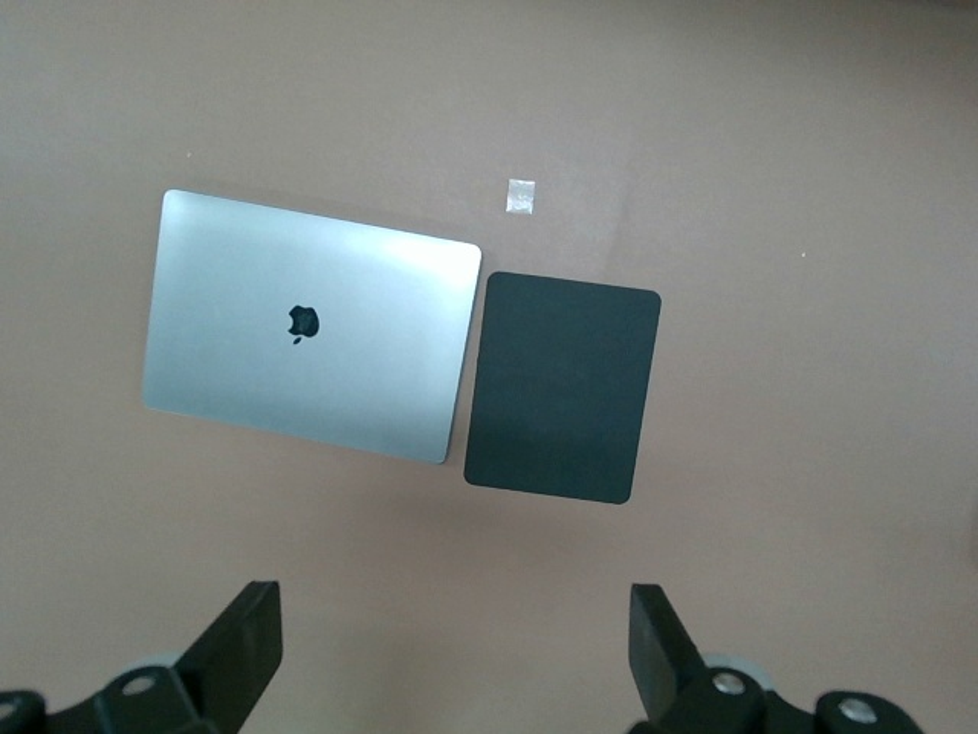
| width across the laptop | 8.2 inches. |
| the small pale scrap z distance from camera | 21.5 inches. |
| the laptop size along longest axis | 12.1 inches. |
